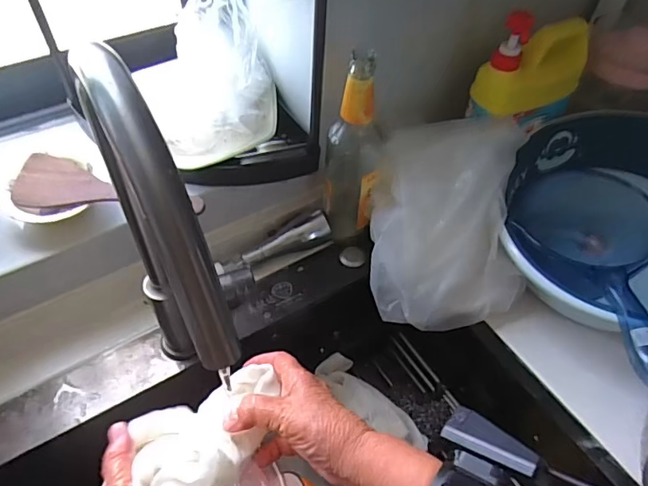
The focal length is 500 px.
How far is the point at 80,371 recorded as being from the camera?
1.825ft

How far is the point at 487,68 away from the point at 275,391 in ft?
1.474

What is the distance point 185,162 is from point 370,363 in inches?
15.75

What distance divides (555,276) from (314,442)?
34.1 cm

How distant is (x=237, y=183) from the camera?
560 millimetres

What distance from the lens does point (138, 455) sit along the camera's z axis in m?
0.366

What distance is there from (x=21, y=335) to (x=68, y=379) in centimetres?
6.8

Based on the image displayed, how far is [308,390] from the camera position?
37.9 centimetres

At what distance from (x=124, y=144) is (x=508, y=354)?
1.633ft

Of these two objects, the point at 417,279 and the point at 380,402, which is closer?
the point at 417,279

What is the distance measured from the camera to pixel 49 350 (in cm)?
55.9

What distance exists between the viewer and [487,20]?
2.041ft

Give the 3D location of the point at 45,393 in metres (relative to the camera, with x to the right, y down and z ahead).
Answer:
(-0.301, 0.162, 0.538)

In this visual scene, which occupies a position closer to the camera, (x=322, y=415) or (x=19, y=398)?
(x=322, y=415)

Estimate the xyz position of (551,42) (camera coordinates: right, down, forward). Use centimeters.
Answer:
(26.6, -23.5, 58.6)

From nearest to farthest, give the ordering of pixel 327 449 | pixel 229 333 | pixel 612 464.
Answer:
pixel 229 333 → pixel 327 449 → pixel 612 464

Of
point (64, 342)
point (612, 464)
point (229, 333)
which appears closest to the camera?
point (229, 333)

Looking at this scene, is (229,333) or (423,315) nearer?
(229,333)

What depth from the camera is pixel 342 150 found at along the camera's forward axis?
0.563 meters

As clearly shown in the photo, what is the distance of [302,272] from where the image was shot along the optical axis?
2.122ft

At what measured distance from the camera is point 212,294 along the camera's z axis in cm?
25.4

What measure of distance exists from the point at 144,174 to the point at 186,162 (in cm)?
36.0

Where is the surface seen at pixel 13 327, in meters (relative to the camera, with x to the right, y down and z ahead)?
(-0.332, 0.091, 0.532)
